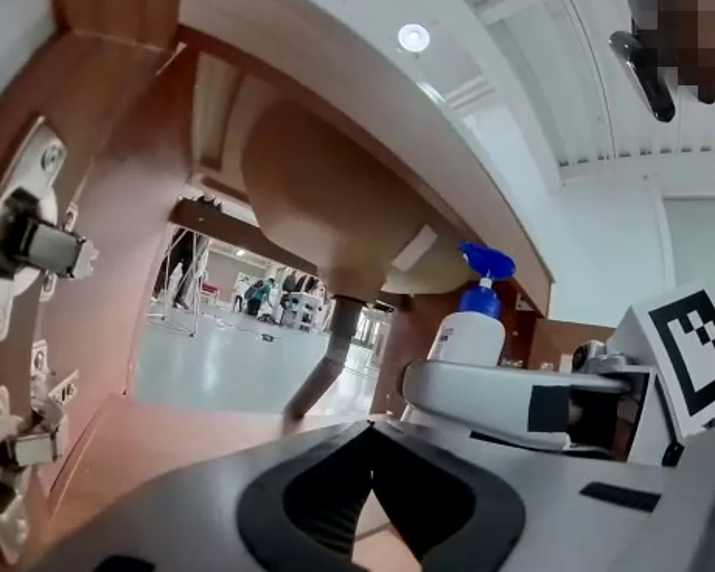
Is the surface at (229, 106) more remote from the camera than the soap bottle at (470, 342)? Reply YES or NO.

YES

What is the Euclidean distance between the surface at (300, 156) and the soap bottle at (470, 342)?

In the real scene, the surface at (300, 156) and the soap bottle at (470, 342) are separated by 195 mm, point to point.

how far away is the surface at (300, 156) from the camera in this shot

The range from the camera to the surface at (300, 156) is 191 mm.

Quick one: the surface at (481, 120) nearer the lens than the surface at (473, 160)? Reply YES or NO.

NO

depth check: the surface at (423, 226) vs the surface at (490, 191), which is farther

Between the surface at (423, 226) and the surface at (490, 191), the one lying at greater depth is the surface at (423, 226).

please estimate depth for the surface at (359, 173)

In camera coordinates, the surface at (359, 173) has a depth of 196 mm.

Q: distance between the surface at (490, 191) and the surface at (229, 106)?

Between the surface at (490, 191) and the surface at (229, 106), the distance is 260 mm.

